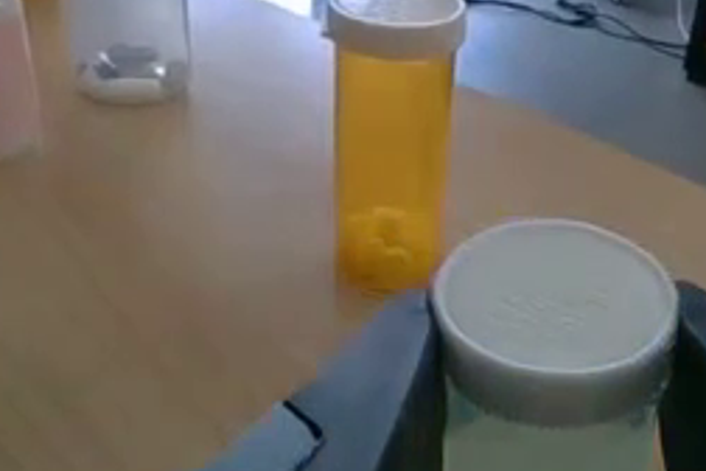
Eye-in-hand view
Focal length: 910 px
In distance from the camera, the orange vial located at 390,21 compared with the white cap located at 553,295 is farther.
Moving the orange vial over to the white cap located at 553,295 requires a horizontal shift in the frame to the right.
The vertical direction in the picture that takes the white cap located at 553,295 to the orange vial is up.
